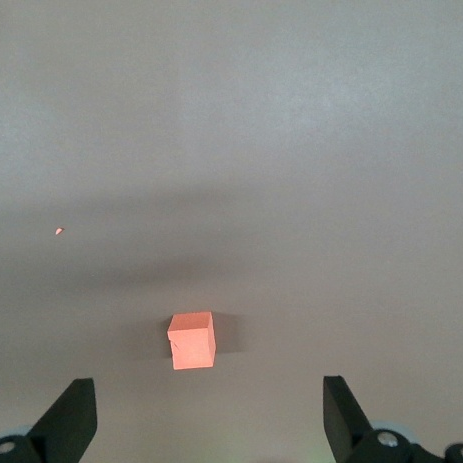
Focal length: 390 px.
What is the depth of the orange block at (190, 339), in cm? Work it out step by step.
Real size ≈ 8.4 cm
Endpoints: (188, 313), (194, 367)
Size in pixels = √((194 − 188)² + (367 − 313)²) = 54 px
Distance = focal length × real size ÷ size in pixels = 390 × 8.4 ÷ 54 = 60.7 cm
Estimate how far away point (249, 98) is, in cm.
52.8
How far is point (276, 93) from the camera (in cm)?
52.6
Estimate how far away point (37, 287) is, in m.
0.615
